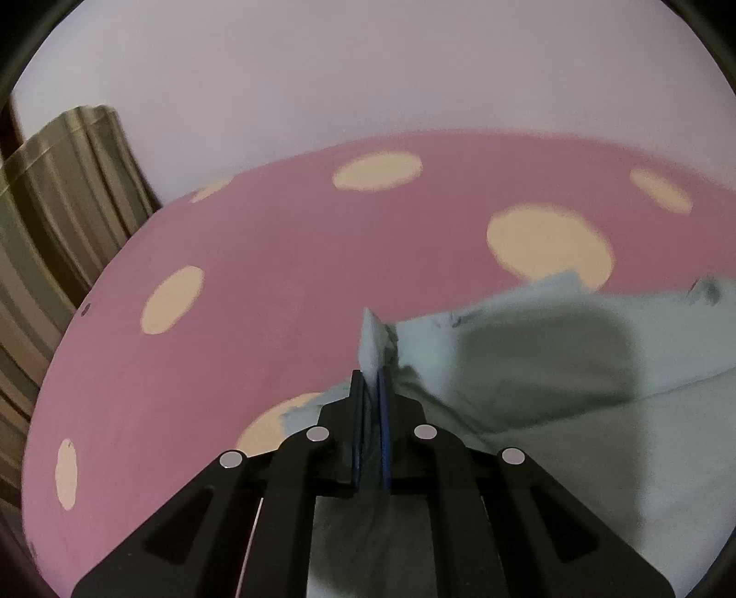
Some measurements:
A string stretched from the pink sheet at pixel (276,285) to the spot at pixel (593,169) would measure 0.383 m.
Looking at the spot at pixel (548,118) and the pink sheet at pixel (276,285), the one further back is the spot at pixel (548,118).
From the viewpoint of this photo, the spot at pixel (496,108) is 0.326 m away.
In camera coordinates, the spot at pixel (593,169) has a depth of 0.233 m.
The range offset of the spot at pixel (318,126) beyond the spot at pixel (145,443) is 0.257 m.
